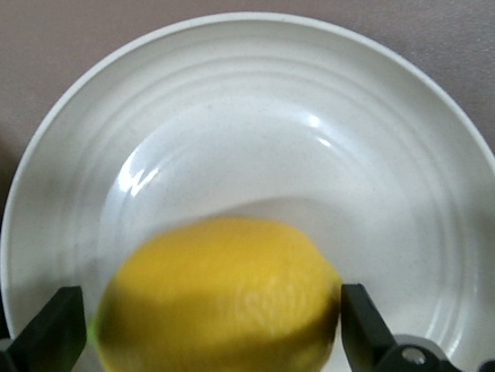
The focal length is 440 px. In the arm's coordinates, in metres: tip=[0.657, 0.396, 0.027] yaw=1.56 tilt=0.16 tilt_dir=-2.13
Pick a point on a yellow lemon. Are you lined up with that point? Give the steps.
Yellow lemon: at (218, 312)
Where the gripper would land: (213, 291)
Offset right in the image: about 0.008 m
Offset up in the image: about 0.007 m (measured parallel to the ground, though from here the point appears below the landing spot)
Image right, in the arm's axes = (cos(yaw), sin(yaw)) = (cos(1.56), sin(1.56)) = (0.011, 1.000)
Image up, in the arm's axes = (-sin(yaw), cos(yaw)) = (-1.000, 0.011)
Move = offset right * image right + offset up * image up = 0.008 * (0.011, 1.000) + 0.007 * (-1.000, 0.011) = (-0.007, 0.008) m
Target = tip + move = (0.657, 0.396) + (-0.007, 0.008) = (0.650, 0.404) m
Distance to move = sqrt((-0.007)^2 + 0.008^2) = 0.011 m
Lined up (within 0.02 m)? 0.011 < 0.02, so yes
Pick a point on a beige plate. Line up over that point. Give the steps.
Beige plate: at (330, 119)
Where the gripper would land: (213, 291)
Offset right in the image: about 0.044 m
Offset up in the image: about 0.063 m
Image right, in the arm's axes = (cos(yaw), sin(yaw)) = (cos(1.56), sin(1.56)) = (0.011, 1.000)
Image up, in the arm's axes = (-sin(yaw), cos(yaw)) = (-1.000, 0.011)
Move = offset right * image right + offset up * image up = 0.044 * (0.011, 1.000) + 0.063 * (-1.000, 0.011) = (-0.063, 0.045) m
Target = tip + move = (0.657, 0.396) + (-0.063, 0.045) = (0.594, 0.441) m
Distance to move = sqrt((-0.063)^2 + 0.045^2) = 0.077 m
Already lined up (within 0.02 m)? 0.077 >= 0.02, so no
